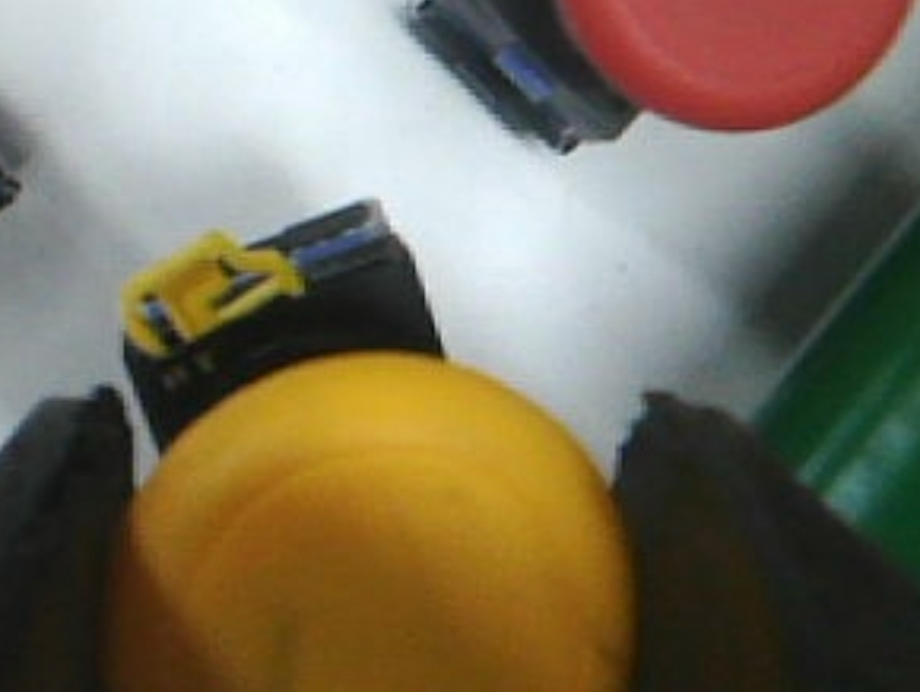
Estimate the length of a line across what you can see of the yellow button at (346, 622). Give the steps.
True span ≈ 3.8 cm
Edge pixels: (109, 622), (629, 622)
Span in the image = 629 − 109 = 520 px
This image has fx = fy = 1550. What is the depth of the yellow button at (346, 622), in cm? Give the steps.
Distance from the camera = focal length × true span / span in the image = 1550 × 3.8 / 520 = 11.3 cm
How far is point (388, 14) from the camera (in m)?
0.225
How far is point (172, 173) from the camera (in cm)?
22.1
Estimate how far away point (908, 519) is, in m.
0.166
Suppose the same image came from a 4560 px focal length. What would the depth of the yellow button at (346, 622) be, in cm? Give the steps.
Distance from the camera = focal length × true span / span in the image = 4560 × 3.8 / 520 = 33.3 cm
